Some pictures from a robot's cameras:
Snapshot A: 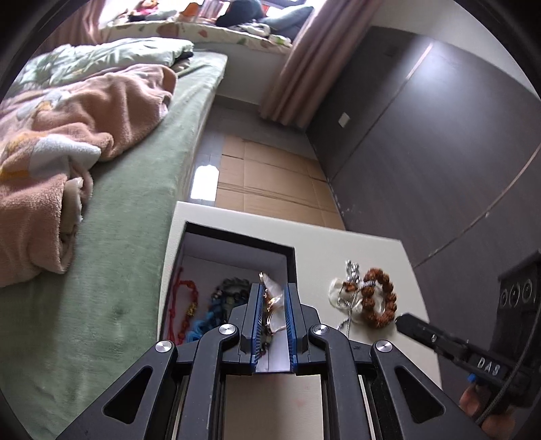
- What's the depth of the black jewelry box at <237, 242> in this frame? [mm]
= 187
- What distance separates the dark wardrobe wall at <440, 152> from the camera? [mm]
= 569
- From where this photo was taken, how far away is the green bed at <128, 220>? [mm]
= 200
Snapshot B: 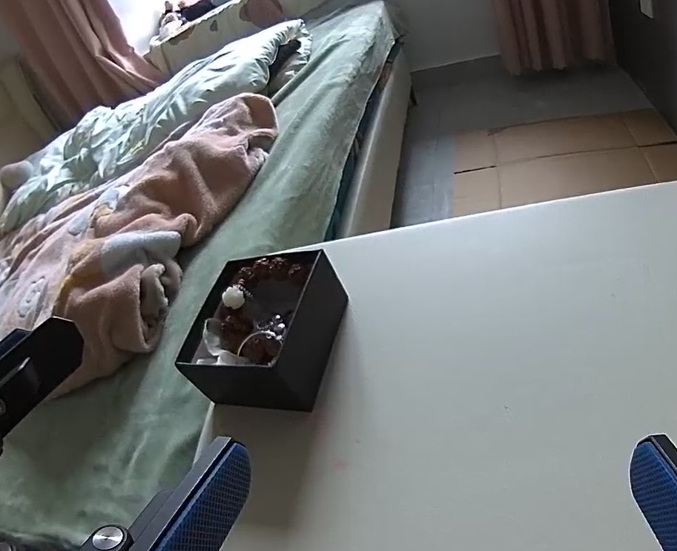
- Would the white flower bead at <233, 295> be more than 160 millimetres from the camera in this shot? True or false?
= true
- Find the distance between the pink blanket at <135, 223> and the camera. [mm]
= 570
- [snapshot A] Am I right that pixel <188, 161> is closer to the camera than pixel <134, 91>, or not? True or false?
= false
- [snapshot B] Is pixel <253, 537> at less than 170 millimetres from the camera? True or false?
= false
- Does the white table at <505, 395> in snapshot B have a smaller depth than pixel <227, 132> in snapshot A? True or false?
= true
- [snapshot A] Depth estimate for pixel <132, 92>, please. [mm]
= 235
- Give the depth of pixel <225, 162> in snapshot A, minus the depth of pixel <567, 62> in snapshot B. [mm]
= -408
